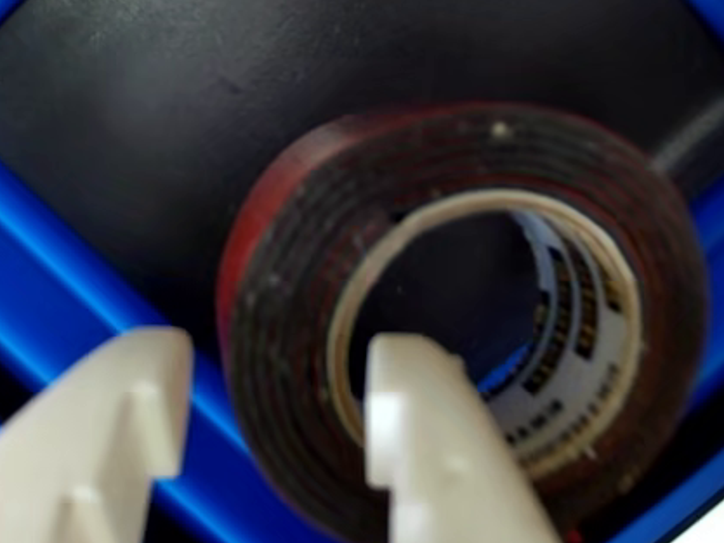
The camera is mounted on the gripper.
Input: What distance is point (657, 9) from the camera at in cm? No need to be exact. Just the number.
Output: 16
Input: Could you estimate how far point (165, 262) is from the camera in cm? No need to be exact. Just the number.
Output: 15
Input: Could you tell me how far apart point (589, 108) and point (528, 287) really are in cm? No need to be exact. Just the number.
Output: 7
Input: in the picture how much farther away point (528, 287) is than point (82, 177)
Use cm. No need to be exact. Just the number.
Output: 3
Input: Could you check if point (589, 108) is closer to the camera than 8 centimeters? Return a boolean.
Output: False
Input: Say how far point (657, 9) is from point (82, 177). Use cm. No need to be exact. Just the number.
Output: 21
Input: Let me know whether point (474, 68) is farther from the camera than 8 centimeters. Return a boolean.
Output: True
Input: Depth to point (690, 82), please. Use cm. No need to be exact. Just the number.
Output: 16
